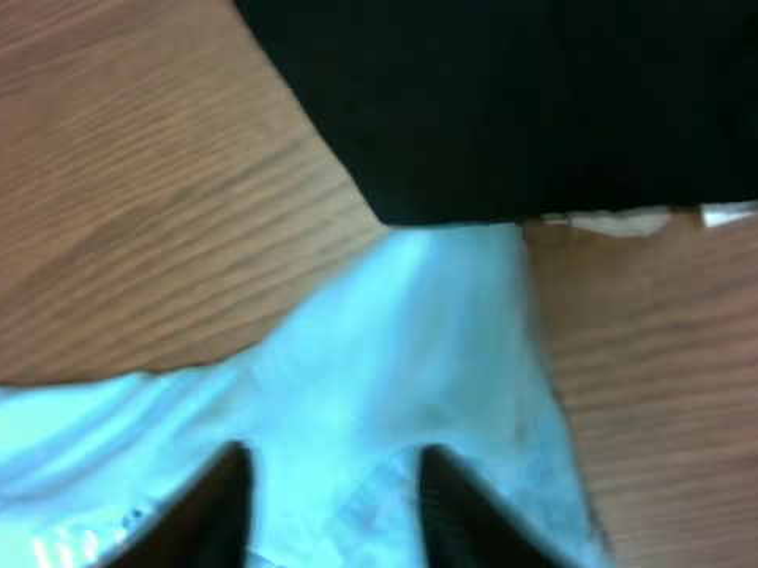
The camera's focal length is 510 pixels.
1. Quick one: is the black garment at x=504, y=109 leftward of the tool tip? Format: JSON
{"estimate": false}
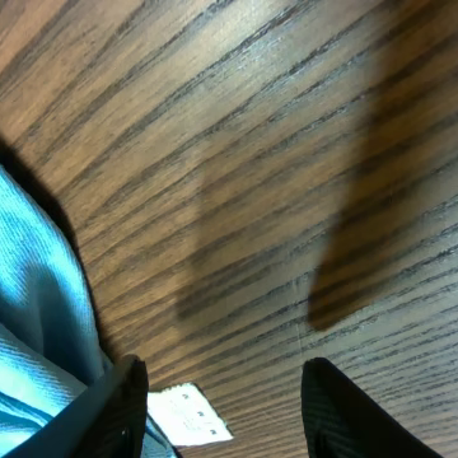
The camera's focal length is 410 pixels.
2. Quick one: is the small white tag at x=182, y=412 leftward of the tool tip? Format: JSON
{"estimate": true}
